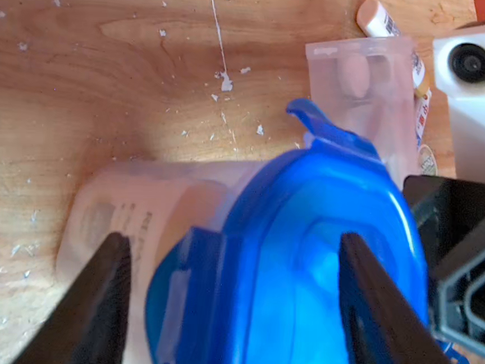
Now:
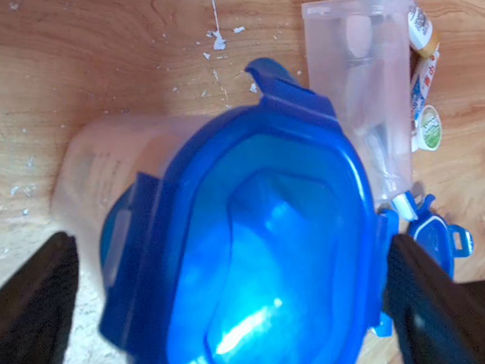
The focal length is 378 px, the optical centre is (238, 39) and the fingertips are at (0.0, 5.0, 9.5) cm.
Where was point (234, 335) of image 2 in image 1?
out of view
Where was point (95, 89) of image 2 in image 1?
[103, 134]
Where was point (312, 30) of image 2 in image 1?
[316, 70]
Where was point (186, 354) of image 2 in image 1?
out of view
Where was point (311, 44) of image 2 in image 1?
[315, 84]
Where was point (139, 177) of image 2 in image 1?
[192, 231]
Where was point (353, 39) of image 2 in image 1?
[355, 79]
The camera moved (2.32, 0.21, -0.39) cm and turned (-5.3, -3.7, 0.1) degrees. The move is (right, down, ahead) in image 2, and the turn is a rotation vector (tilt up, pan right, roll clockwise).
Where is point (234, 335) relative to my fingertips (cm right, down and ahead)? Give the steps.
Same point in image 1: out of view, so can't triangulate
Depth ≈ 9.8 cm
Right of the camera ≈ -0.1 cm
Down from the camera ≈ 7.2 cm
From the fingertips = (right, down, depth) - fingertips = (-0.1, 7.2, 9.8) - (0.0, 5.0, 9.5) = (-0.1, 2.2, 0.3) cm
Is that point where the fingertips would close? no
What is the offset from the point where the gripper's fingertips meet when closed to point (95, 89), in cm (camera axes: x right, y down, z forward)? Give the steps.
Same point in image 1: (103, 134)
Lens distortion: small
Corrected for the turn = (103, 134) rotated by (5.3, 3.7, -0.1) degrees = (132, 96)
Shift in x = 132 - 95 = 37 px
Pixels from centre = 132 - 238 = -106 px
Depth = (focal length × move right - pixels from centre × move ahead) / shift = (378 × 2.32 - (-106) × (-0.39)) / 37 = (876.96 - 41.34) / 37 = 835.62 / 37 = 22.6 cm
Right of the camera ≈ -8.6 cm
Down from the camera ≈ 2.8 cm
From the fingertips = (right, down, depth) - fingertips = (-8.6, 2.8, 22.6) - (0.0, 5.0, 9.5) = (-8.6, -2.2, 13.1) cm
Is that point where the fingertips would close? no
